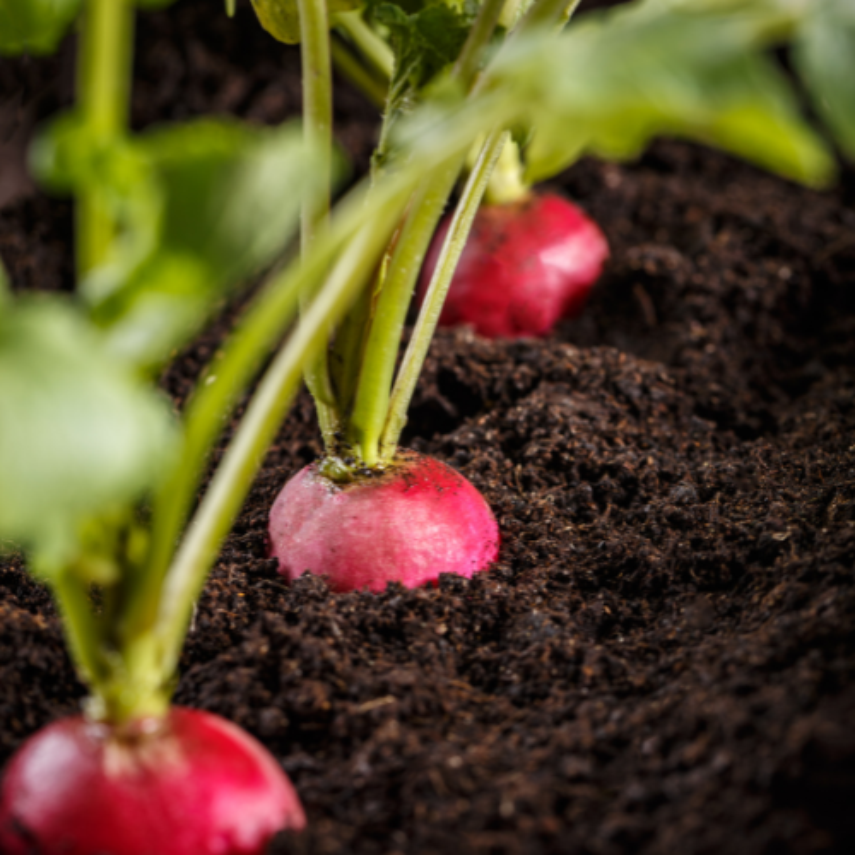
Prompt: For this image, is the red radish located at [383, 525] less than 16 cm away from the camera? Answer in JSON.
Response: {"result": false}

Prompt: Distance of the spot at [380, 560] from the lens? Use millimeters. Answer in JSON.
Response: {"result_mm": 207}

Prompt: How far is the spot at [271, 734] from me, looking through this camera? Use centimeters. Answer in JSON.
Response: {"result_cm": 17.8}

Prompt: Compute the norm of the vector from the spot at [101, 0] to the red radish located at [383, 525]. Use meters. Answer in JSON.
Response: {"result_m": 0.088}

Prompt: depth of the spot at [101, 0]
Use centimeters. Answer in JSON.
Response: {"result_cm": 14.3}

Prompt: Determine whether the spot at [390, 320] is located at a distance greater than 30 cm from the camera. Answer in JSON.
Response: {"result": false}

